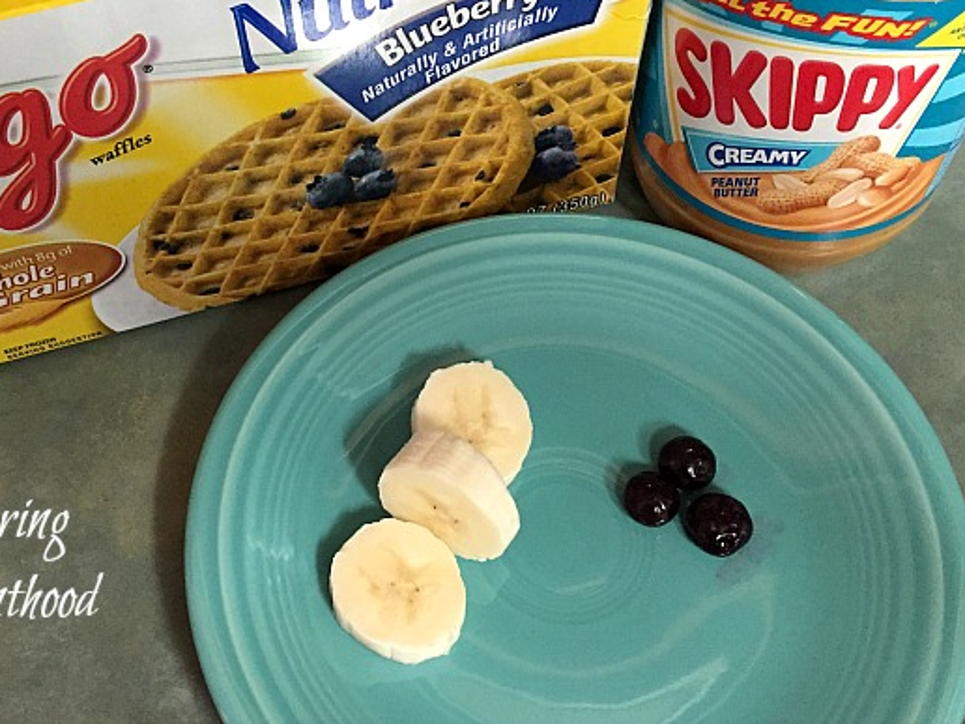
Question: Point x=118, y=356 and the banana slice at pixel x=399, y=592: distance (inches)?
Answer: ~4 in

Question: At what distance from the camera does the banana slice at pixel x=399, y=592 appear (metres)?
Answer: ~0.39 m

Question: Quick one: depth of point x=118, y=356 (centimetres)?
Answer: ~46 cm

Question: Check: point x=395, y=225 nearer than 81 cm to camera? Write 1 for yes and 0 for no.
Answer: 1

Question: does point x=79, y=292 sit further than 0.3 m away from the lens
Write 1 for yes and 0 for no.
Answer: 1

